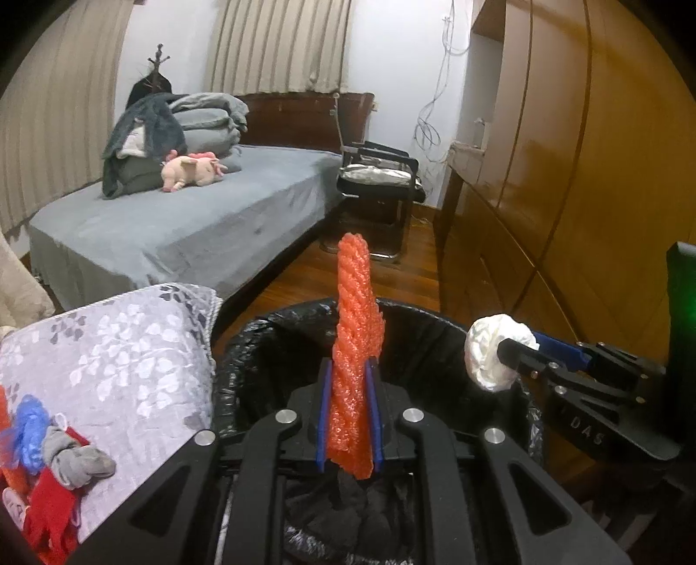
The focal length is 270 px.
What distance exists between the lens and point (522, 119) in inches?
20.39

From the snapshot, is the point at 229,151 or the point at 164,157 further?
the point at 229,151

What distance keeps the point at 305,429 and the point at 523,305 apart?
0.536 m

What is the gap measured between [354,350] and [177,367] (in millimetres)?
229

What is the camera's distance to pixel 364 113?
70.97 inches

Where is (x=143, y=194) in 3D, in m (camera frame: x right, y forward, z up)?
(-0.936, 0.888, 0.467)

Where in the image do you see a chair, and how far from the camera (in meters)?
[379,183], 1.291 meters

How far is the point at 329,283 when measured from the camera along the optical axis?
4.286ft

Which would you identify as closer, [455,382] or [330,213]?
[455,382]

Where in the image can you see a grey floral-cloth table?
[118, 348]

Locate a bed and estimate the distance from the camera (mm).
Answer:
(174,226), 617 mm

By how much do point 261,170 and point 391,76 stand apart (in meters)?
1.457

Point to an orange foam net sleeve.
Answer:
(355, 348)

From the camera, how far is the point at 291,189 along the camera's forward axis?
1.165 meters

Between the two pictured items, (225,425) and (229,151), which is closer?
(225,425)

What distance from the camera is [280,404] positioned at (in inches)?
11.58

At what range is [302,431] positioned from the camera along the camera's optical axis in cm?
7.4

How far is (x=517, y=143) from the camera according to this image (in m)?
0.560

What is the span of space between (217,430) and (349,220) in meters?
1.893

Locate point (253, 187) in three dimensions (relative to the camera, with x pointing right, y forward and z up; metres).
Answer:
(-0.388, 0.983, 0.451)

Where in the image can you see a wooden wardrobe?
(587, 174)

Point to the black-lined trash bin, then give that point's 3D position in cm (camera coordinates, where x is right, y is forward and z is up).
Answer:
(270, 348), at (-8.3, 27.2, -5.5)

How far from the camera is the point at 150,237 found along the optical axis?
0.542m
